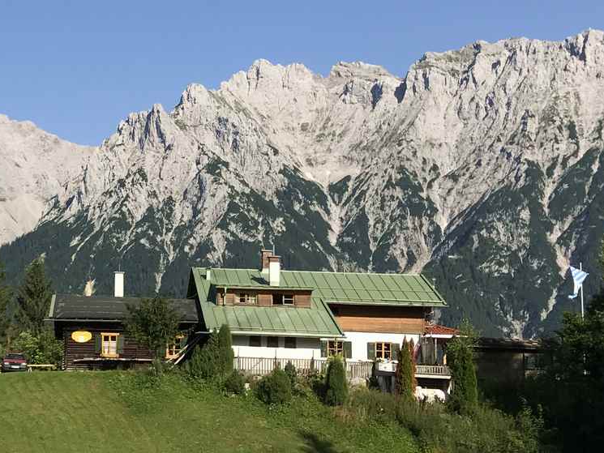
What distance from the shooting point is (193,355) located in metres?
64.1

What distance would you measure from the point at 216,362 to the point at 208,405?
4.08m

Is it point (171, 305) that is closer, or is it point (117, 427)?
point (117, 427)

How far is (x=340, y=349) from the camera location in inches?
2906

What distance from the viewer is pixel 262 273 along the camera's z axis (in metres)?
79.4

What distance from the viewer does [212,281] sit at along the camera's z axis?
76638 millimetres

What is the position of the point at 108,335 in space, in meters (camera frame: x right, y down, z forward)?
(-13.35, 7.54, 72.65)

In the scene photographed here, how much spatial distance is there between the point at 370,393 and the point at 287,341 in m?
9.79

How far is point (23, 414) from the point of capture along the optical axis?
55.3 m

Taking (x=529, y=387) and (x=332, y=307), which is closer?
(x=529, y=387)

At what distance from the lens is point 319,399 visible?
61.3 m

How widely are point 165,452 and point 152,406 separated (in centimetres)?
641

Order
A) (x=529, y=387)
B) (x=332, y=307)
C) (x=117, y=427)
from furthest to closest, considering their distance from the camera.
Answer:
1. (x=332, y=307)
2. (x=529, y=387)
3. (x=117, y=427)

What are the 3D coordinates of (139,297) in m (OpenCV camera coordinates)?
(-11.40, 4.96, 74.08)

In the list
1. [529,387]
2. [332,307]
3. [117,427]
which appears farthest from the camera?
[332,307]

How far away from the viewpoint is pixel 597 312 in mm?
63122

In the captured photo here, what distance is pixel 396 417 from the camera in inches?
2351

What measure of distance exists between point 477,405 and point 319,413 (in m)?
9.72

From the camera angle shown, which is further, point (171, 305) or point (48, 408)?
point (171, 305)

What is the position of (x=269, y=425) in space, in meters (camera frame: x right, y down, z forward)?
(-1.75, 10.75, 56.78)

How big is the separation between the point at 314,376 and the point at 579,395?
1551 centimetres

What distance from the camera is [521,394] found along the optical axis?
211 feet

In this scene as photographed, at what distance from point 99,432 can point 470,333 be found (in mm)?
25156
